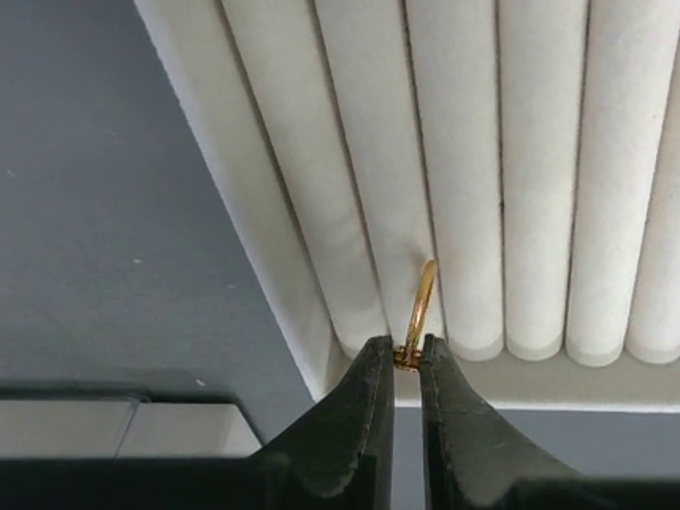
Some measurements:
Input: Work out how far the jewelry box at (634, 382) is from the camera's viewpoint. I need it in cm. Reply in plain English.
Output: From where the picture was taken, the jewelry box at (634, 382) is about 14.8cm away.
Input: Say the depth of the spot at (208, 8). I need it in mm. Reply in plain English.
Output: The camera sees the spot at (208, 8) at a depth of 105mm.
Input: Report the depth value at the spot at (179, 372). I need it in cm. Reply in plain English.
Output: Seen from the camera, the spot at (179, 372) lies at a depth of 22.6cm.
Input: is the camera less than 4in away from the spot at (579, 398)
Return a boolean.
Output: false
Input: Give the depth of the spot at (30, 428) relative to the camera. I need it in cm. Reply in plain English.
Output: The range from the camera to the spot at (30, 428) is 23.9cm.
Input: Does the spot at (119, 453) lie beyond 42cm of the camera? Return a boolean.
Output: false
